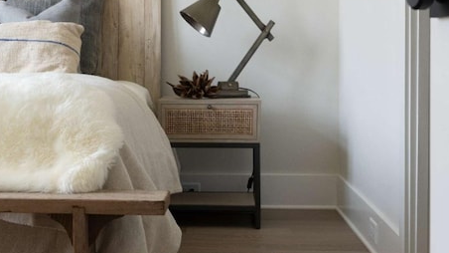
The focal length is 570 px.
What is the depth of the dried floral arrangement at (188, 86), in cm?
281.1
